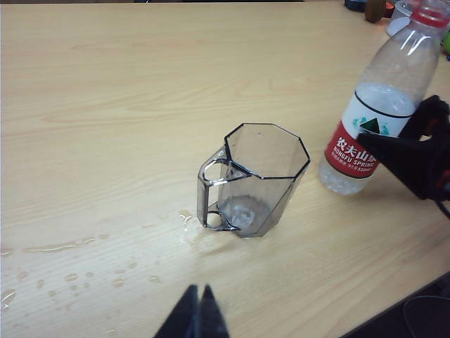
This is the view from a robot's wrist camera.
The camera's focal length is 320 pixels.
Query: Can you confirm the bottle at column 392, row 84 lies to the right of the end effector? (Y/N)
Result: Y.
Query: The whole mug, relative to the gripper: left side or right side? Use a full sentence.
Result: In this image, the whole mug sits on the gripper's right.
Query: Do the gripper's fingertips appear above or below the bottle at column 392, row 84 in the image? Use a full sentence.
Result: In the image, the gripper's fingertips are below the bottle at column 392, row 84.
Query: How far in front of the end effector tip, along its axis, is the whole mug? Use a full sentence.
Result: To be level with the whole mug, the gripper must still advance 24.6 centimetres.
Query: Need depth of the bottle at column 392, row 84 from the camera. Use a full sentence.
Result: The distance from the camera to the bottle at column 392, row 84 is 31.9 centimetres.
